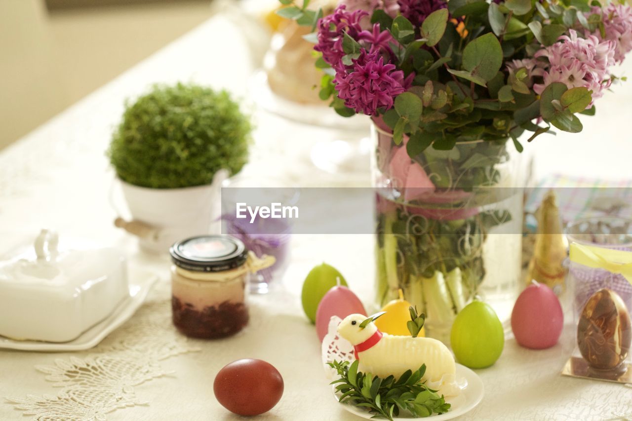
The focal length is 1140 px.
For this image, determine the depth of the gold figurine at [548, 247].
Around 1.137 m.
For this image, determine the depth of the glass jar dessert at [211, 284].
Around 1.080 m.
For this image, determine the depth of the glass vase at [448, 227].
Around 1.051 m.
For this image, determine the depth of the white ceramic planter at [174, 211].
Around 1.273 m.
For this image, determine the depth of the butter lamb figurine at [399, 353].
Around 0.947 m.
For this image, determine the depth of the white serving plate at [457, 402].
Around 0.955 m.
